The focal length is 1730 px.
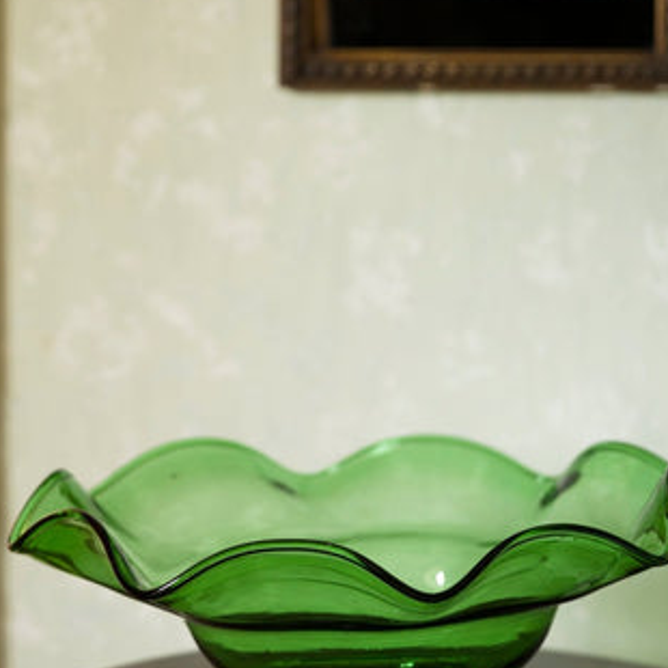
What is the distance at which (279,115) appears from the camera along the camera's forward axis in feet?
5.72

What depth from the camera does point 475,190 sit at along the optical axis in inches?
69.3

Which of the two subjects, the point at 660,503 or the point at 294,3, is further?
the point at 294,3

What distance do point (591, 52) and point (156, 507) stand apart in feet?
2.13

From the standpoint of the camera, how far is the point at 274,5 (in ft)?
5.71

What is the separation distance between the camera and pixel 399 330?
5.78ft

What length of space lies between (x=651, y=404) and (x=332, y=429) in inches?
12.9

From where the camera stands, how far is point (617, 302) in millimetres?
1776

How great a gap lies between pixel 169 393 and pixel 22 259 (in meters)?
0.20

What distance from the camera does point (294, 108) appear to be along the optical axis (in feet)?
5.72

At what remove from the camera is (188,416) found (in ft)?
5.74

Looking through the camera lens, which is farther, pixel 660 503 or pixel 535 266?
pixel 535 266

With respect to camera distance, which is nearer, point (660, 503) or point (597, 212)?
point (660, 503)

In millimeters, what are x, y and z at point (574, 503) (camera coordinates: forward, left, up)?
(1494, -207, -146)

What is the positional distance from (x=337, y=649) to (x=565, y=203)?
714mm

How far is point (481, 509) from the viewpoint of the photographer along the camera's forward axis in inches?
61.0

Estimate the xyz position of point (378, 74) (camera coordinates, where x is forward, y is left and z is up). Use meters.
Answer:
(1.73, -0.04, 0.26)

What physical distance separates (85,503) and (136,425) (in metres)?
0.39

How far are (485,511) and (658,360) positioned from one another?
0.33 metres

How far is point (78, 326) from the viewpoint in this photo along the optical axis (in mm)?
1740

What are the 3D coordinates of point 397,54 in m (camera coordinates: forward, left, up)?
(1.74, -0.06, 0.28)
